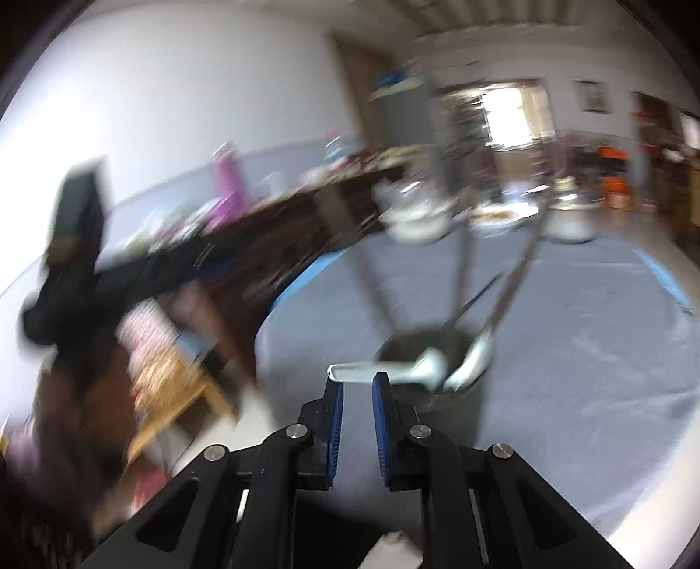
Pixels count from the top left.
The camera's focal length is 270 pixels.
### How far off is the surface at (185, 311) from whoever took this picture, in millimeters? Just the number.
591

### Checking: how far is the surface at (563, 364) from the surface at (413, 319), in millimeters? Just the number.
217

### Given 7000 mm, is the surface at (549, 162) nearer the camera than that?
yes

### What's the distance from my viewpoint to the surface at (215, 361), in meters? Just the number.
1.466

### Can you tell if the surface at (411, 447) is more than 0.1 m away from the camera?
no

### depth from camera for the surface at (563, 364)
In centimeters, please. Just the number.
22.4

